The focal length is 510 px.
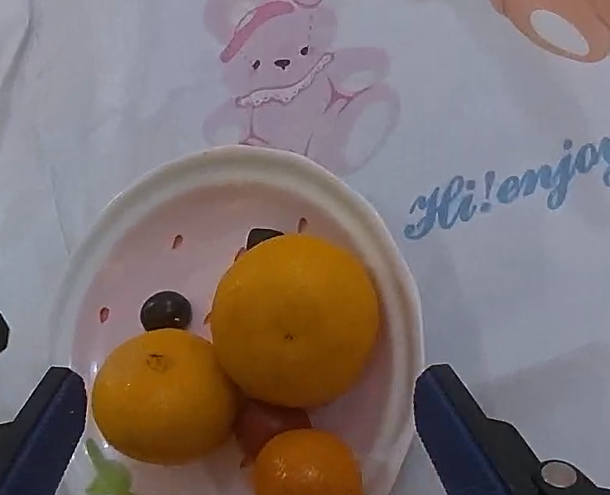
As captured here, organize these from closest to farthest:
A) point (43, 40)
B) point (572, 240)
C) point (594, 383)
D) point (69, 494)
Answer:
point (594, 383) < point (572, 240) < point (69, 494) < point (43, 40)

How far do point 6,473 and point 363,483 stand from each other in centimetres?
13.3

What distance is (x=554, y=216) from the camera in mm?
176

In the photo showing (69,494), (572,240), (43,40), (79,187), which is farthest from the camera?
(43,40)

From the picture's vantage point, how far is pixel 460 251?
19.4cm

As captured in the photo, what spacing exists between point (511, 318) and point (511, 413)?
0.03m

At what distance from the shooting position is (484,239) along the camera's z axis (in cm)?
19.0

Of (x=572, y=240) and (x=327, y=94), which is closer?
(x=572, y=240)

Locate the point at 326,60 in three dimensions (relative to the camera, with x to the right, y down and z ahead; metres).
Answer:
(0.012, -0.095, 0.248)

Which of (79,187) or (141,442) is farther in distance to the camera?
(79,187)

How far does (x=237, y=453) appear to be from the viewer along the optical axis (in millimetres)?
220

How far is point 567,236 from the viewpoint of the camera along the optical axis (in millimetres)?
172

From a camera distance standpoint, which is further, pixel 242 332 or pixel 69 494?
pixel 69 494

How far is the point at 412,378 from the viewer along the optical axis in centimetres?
17.5

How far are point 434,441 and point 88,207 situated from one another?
0.847ft

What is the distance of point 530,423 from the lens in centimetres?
15.9

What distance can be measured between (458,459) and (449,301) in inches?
4.13

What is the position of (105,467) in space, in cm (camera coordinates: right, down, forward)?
(-9.9, 11.3, 22.8)

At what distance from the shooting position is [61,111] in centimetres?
33.3

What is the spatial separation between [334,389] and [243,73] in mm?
182

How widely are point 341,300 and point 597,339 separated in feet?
0.30

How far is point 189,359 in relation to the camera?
0.639 feet

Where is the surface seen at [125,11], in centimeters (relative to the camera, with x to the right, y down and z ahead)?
(-12.8, -17.4, 32.9)
